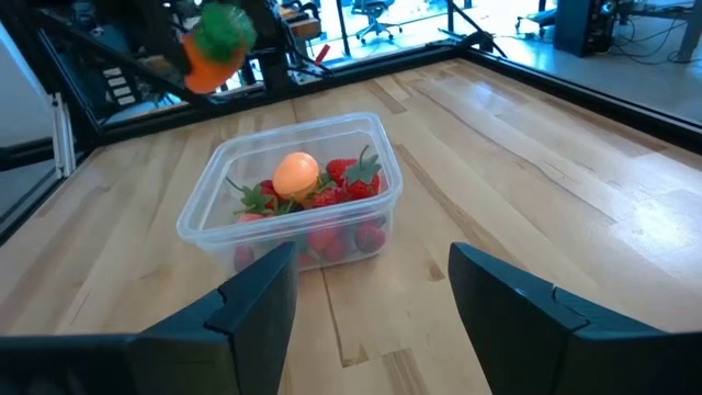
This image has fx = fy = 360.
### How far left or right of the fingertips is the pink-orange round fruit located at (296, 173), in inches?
Something like 2.2in left.

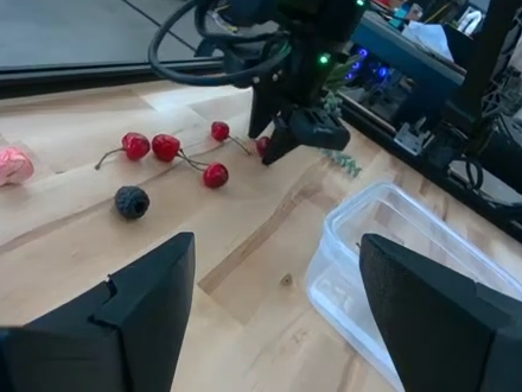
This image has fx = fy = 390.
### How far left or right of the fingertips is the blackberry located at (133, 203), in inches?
Something like 3.6in left.

